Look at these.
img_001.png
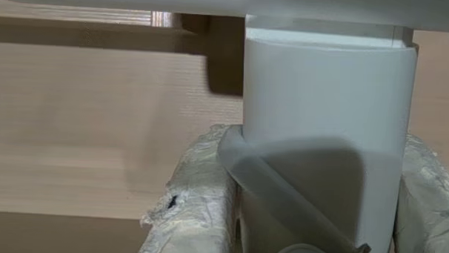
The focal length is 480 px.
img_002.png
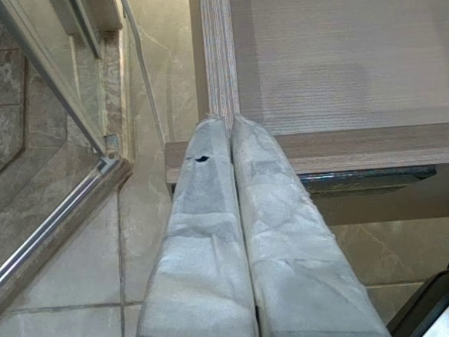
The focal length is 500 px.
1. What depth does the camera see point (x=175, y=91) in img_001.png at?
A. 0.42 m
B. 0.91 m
A
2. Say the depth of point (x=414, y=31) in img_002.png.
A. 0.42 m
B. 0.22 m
A
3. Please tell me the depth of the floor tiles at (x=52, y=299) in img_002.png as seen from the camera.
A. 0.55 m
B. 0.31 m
A
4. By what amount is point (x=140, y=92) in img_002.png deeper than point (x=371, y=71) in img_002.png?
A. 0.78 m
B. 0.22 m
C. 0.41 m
B
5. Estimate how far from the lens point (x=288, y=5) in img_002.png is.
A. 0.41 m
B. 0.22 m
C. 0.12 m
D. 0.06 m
A
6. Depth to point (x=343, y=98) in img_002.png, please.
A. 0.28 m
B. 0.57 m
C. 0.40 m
C
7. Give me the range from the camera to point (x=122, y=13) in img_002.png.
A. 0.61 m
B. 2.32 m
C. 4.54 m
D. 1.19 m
A
